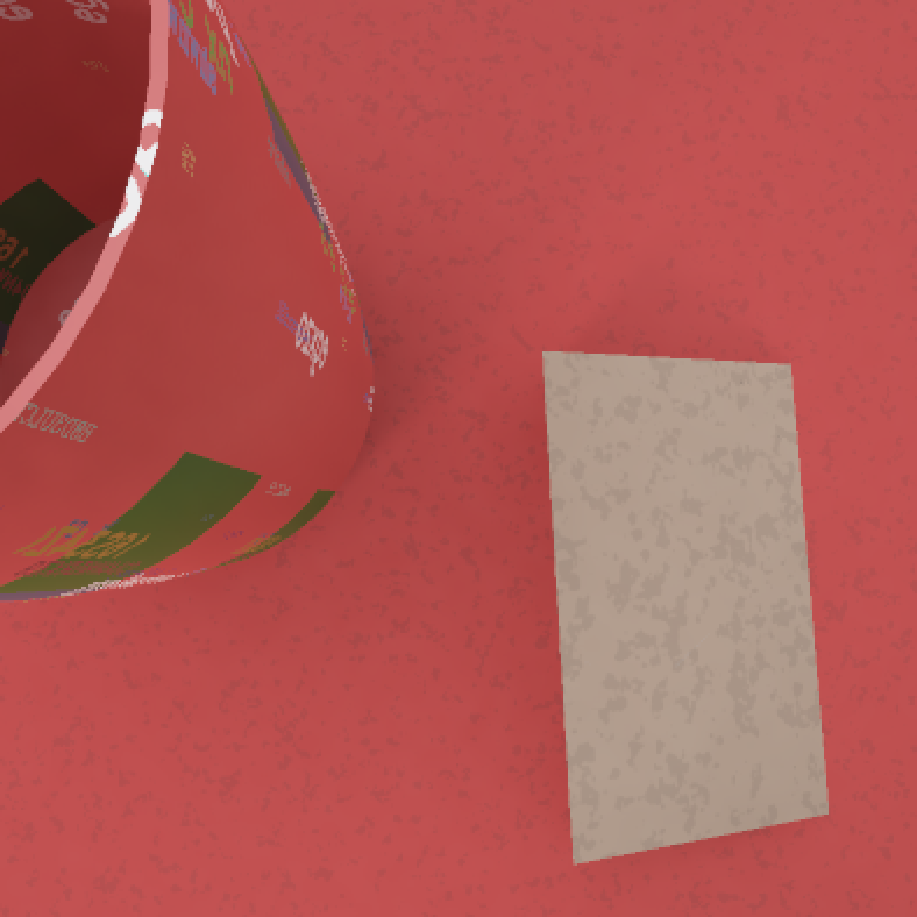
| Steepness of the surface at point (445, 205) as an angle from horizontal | 0° |
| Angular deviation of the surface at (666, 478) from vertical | 63° |
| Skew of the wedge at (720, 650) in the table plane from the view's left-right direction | 87° |
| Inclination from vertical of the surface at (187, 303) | 0° |
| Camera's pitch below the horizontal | 81° |
